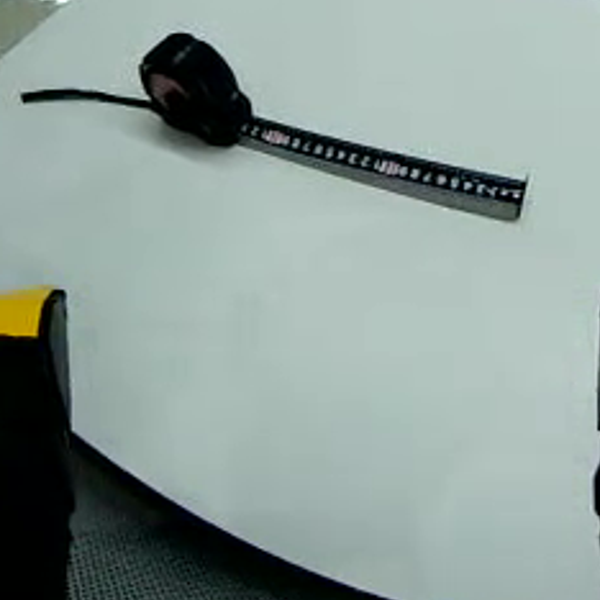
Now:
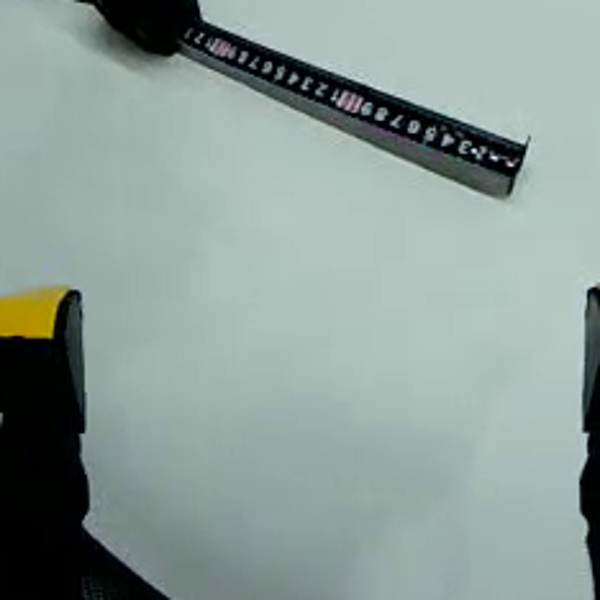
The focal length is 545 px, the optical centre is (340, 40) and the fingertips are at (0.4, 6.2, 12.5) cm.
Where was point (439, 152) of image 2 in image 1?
[463, 194]
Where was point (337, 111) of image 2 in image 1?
[379, 175]
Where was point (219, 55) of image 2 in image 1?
[274, 142]
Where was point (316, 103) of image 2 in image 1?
[361, 171]
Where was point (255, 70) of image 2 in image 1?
[307, 152]
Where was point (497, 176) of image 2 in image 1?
[508, 206]
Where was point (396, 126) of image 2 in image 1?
[427, 181]
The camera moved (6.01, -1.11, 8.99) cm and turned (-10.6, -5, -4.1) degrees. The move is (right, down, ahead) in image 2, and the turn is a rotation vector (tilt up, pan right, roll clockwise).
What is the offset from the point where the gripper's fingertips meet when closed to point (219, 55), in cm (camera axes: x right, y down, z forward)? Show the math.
Same point in image 1: (274, 142)
Lens distortion: small
Without the rotation = (274, 142) rotated by (10.6, 5, 4.1) degrees = (319, 37)
Parallax in x = 319 − 219 = 100 px
Pixels from centre = 319 − 340 = -21 px
Depth = (focal length × move right − pixels from centre × move ahead) ÷ parallax = (545 × 6.01 − (-21) × 8.99) ÷ 100 = (3275.45 − (-188.79)) ÷ 100 = 3464.24 ÷ 100 = 34.6 cm
Right of the camera = (x − centre x) × depth ÷ focal length = (219 − 340) × 34.6 ÷ 545 = -7.7 cm
Down from the camera = (y − centre y) × depth ÷ focal length = (55 − 40) × 34.6 ÷ 545 = 1.0 cm
From the fingertips = (right, down, depth) − fingertips = (-7.7, 1.0, 34.6) − (0.4, 6.2, 12.5) = (-8.1, -5.2, 22.1) cm
Would closing now pinch that exact spot? no
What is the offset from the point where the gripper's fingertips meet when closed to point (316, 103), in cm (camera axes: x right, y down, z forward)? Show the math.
Same point in image 1: (361, 171)
Lens distortion: small
Without the rotation = (361, 171) rotated by (10.6, 5, 4.1) degrees = (402, 71)
Parallax in x = 402 − 316 = 86 px
Pixels from centre = 402 − 340 = 62 px
Depth = (focal length × move right − pixels from centre × move ahead) ÷ parallax = (545 × 6.01 − 62 × 8.99) ÷ 86 = (3275.45 − 557.38) ÷ 86 = 2718.07 ÷ 86 = 31.6 cm
Right of the camera = (x − centre x) × depth ÷ focal length = (316 − 340) × 31.6 ÷ 545 = -1.4 cm
Down from the camera = (y − centre y) × depth ÷ focal length = (103 − 40) × 31.6 ÷ 545 = 3.7 cm
From the fingertips = (right, down, depth) − fingertips = (-1.4, 3.7, 31.6) − (0.4, 6.2, 12.5) = (-1.8, -2.5, 19.1) cm
Would closing now pinch that exact spot? no
